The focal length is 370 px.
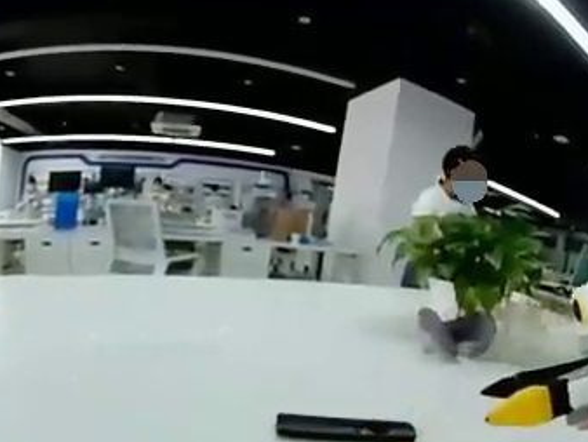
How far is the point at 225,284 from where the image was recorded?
105.2 cm

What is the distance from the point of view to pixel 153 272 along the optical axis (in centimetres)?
183.0

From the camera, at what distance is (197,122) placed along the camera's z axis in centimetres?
450.8

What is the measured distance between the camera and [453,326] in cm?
67.5

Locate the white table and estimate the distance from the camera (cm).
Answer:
(108, 394), 36.3 cm

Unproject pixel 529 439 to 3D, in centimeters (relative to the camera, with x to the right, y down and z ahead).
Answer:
(29.1, 25.3, 32.4)

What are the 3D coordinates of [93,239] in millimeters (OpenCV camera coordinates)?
(-1254, 41, 2067)

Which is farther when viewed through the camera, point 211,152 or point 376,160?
point 211,152

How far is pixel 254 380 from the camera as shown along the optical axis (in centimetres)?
45.3

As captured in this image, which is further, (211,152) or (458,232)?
(211,152)

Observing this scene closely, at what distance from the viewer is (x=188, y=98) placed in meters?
3.686

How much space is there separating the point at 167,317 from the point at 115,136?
174.90 inches

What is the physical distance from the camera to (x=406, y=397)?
0.438 m

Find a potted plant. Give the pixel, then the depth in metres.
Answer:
(470,256), 0.677 metres

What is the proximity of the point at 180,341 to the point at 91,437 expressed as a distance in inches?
11.43

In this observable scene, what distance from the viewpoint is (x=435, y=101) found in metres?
2.729

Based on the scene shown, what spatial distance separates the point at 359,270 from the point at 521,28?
6.995ft

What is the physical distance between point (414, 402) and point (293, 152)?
4.787 m

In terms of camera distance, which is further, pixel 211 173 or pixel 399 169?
pixel 211 173
